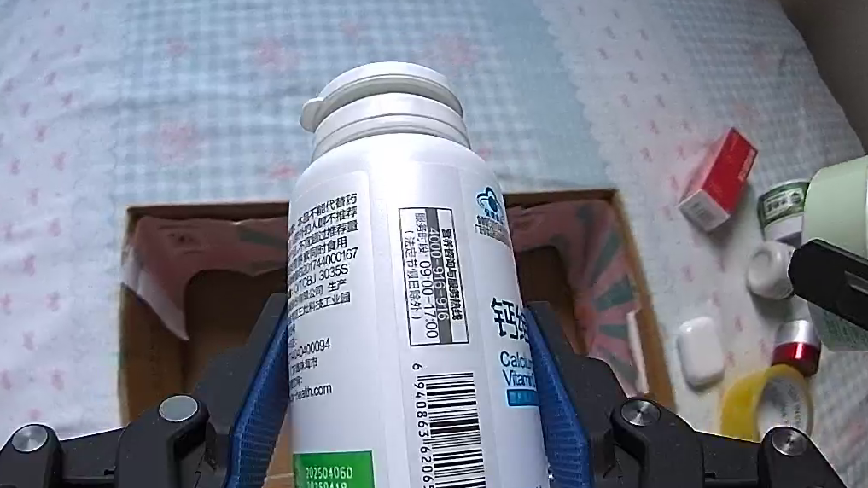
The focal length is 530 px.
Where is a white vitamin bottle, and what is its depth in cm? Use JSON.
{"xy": [404, 339], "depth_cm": 8.4}
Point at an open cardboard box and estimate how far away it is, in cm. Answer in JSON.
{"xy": [156, 339], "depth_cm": 28.1}
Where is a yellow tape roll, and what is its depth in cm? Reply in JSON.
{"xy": [766, 408], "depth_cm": 38.3}
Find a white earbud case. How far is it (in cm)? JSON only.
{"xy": [700, 352], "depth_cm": 38.7}
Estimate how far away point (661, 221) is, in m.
0.454
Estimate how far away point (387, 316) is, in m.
0.086
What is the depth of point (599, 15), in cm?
55.5
